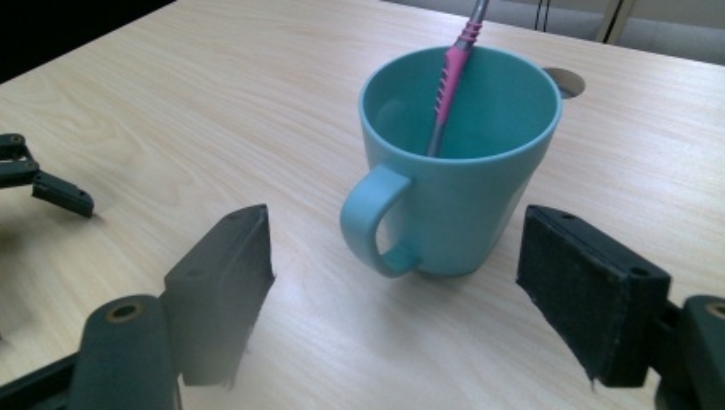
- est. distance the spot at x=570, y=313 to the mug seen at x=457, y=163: 2.7 inches
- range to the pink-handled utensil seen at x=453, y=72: 7.2 inches
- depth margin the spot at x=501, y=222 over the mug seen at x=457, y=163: 1.9 inches
